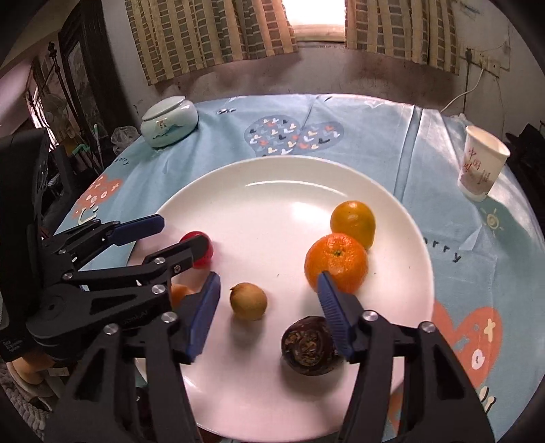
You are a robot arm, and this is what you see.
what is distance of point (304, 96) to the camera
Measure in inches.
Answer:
16.3
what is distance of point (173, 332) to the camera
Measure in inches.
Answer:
2.6
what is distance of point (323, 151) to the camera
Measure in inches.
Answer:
11.0
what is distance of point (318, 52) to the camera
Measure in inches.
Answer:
25.5
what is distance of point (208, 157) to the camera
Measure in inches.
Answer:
12.2
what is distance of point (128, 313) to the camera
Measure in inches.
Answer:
2.8
